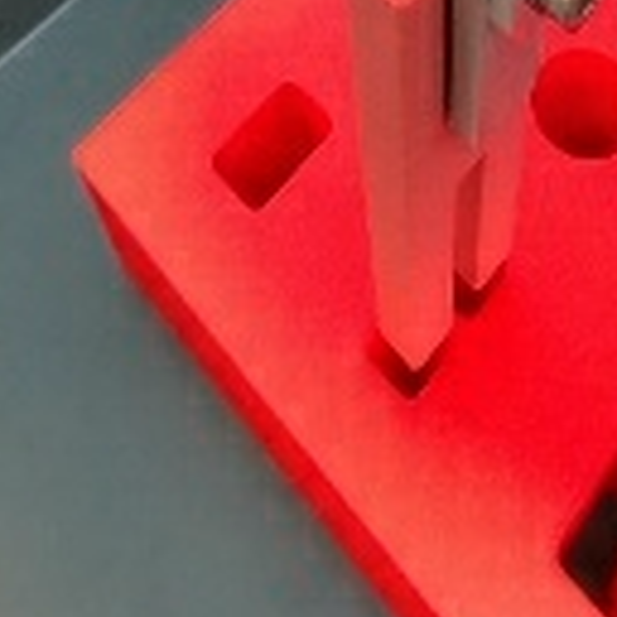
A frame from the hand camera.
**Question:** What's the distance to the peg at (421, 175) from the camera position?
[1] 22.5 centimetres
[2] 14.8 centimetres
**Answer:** 2

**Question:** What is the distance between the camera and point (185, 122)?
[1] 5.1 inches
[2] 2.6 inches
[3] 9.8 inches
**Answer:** 3

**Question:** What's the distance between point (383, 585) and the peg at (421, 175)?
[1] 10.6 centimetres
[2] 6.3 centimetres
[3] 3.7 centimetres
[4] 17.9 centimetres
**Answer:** 1

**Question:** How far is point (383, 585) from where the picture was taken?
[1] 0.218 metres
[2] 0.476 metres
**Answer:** 1

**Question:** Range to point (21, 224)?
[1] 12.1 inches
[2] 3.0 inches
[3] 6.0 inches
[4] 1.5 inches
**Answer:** 1

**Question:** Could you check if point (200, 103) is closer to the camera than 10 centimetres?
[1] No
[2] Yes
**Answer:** 1

